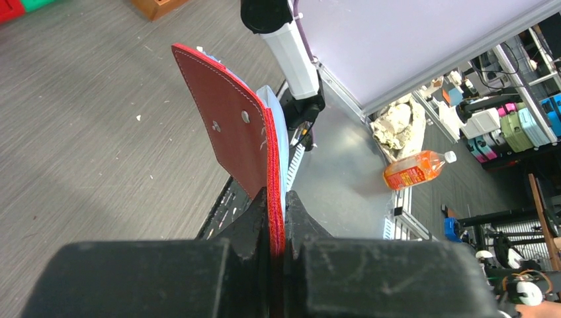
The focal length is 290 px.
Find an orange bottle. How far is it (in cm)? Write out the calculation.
Position in the image: (411, 171)
Edges: (415, 154), (425, 182)
Span in the image = sqrt((425 - 415)**2 + (182 - 154)**2) = 30 px
Actual span ~ 8.4 cm
Depth = focal length * actual span / span in the image = 290 * 8.4 / 30 = 81.2 cm
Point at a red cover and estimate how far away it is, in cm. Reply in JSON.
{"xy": [242, 140], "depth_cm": 16.4}
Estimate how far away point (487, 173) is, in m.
4.59
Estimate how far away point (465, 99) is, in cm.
133.9
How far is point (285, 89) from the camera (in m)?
0.75
